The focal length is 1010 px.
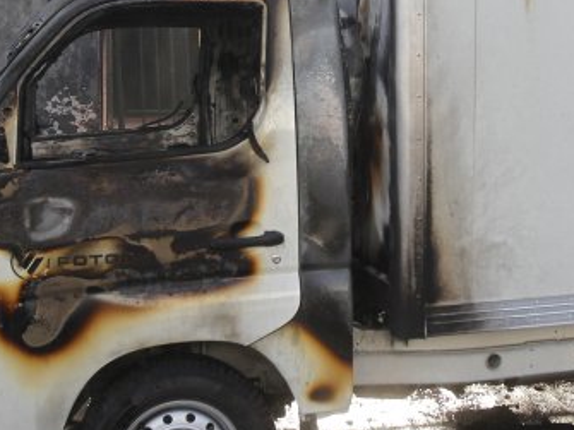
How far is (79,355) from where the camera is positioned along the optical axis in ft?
13.0

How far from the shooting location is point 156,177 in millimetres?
3941

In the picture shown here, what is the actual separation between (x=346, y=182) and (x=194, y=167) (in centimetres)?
60

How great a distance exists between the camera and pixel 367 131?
4193mm

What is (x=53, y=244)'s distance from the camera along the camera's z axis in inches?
154

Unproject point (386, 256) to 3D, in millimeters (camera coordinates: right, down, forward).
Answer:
(408, 168, 4088)

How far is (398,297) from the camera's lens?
159 inches

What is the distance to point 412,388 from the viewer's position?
463 cm

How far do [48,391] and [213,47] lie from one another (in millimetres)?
1790

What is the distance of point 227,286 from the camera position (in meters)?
3.99

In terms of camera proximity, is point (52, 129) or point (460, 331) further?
point (52, 129)

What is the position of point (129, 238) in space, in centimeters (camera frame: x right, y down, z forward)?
(-60, 9, 393)

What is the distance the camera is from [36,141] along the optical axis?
4850 millimetres

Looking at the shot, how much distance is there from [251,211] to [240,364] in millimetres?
676

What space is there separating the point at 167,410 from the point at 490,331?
1.36 meters

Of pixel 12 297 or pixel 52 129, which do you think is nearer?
pixel 12 297

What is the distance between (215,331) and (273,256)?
37cm

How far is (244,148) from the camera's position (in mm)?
3980

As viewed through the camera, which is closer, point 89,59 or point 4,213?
point 4,213

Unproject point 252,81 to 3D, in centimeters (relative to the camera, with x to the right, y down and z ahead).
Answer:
(-14, -56, 426)

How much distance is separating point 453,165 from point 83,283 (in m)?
1.50
